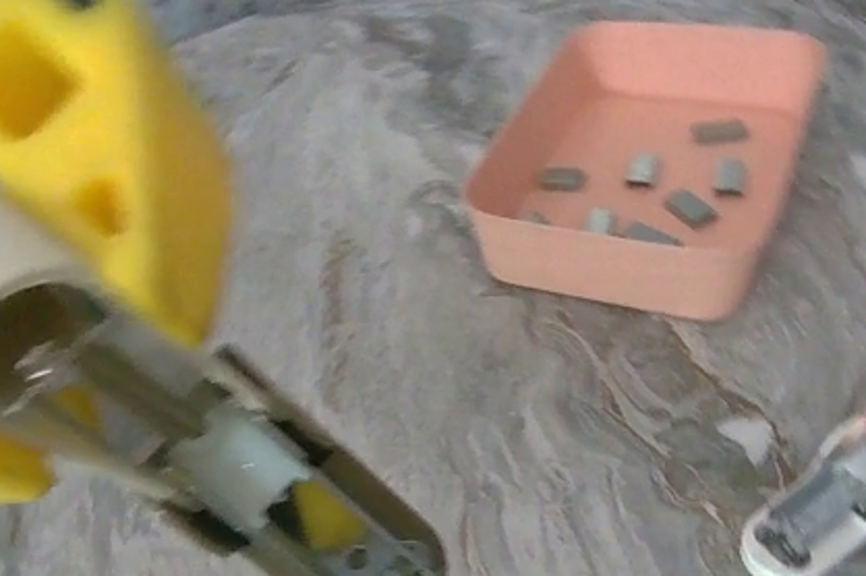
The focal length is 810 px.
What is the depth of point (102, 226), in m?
0.087
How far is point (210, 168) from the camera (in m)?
0.102
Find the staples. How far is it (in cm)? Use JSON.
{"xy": [645, 168], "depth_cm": 40.8}
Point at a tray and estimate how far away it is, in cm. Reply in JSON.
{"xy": [599, 274], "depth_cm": 34.1}
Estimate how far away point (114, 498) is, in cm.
32.8
